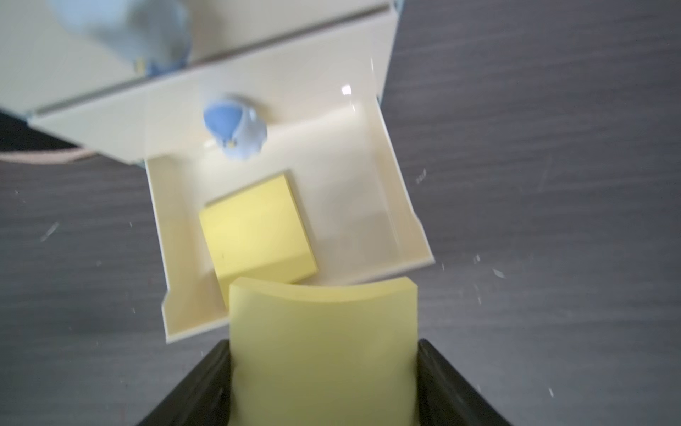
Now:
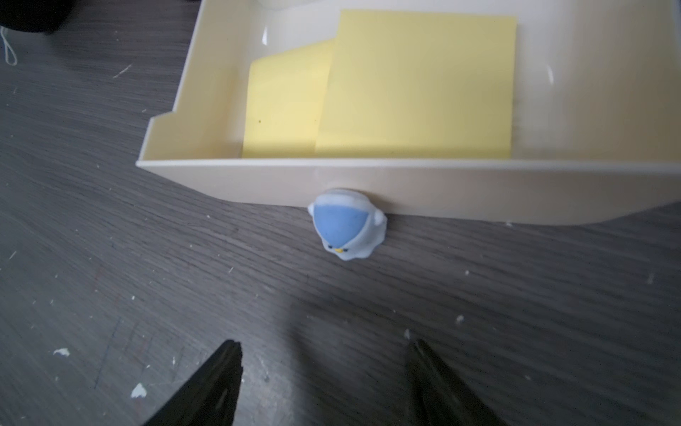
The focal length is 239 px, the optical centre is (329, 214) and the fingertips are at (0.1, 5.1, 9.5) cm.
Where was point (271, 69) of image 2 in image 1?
[218, 216]
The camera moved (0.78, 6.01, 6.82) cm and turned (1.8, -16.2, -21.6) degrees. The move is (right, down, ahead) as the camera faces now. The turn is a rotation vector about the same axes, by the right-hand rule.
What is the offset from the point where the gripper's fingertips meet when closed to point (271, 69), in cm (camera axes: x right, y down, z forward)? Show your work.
Match in image 1: (218, 216)
Lens distortion: small
With the camera's turn undone = (218, 216) rotated by (-1.8, 16.2, 21.6) degrees = (296, 197)
Shift in y = 197 − 69 = 128 px
Pixels from centre = 197 − 214 = -17 px
Depth = (focal length × move down − pixels from centre × move ahead) / shift = (239 × 6.01 − (-17) × 6.82) / 128 = (1436.39 − (-115.94)) / 128 = 1552.33 / 128 = 12.1 cm
Right of the camera ≈ -2.9 cm
Down from the camera ≈ -6.8 cm
Offset = (right, down, depth) − fingertips = (-2.9, -6.8, 12.1) − (0.1, 5.1, 9.5) = (-3.0, -11.9, 2.6) cm
Would the fingertips close on that exact spot? no
